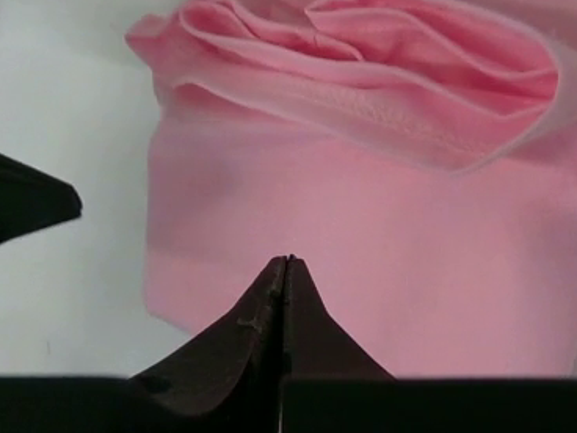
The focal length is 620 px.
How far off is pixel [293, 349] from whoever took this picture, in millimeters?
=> about 90 mm
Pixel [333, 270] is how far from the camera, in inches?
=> about 11 in
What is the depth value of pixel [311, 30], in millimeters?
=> about 234 mm
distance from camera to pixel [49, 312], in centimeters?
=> about 48 cm
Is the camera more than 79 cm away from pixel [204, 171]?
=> no
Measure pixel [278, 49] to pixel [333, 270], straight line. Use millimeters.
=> about 106 mm
